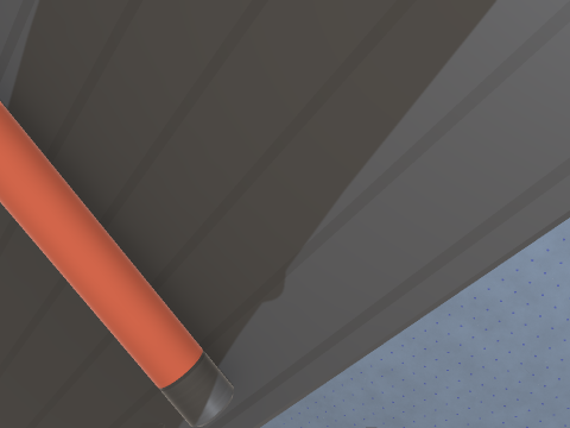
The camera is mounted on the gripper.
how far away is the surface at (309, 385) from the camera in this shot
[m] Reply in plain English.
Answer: The depth at the surface at (309, 385) is 0.14 meters.
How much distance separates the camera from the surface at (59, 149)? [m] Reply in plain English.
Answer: The surface at (59, 149) lies at roughly 0.14 meters from the camera.
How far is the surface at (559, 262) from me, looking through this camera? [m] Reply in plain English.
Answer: Looking through the camera, the surface at (559, 262) is about 0.96 meters away.
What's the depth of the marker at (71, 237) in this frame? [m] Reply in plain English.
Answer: From the lens, the marker at (71, 237) is about 0.13 meters away.
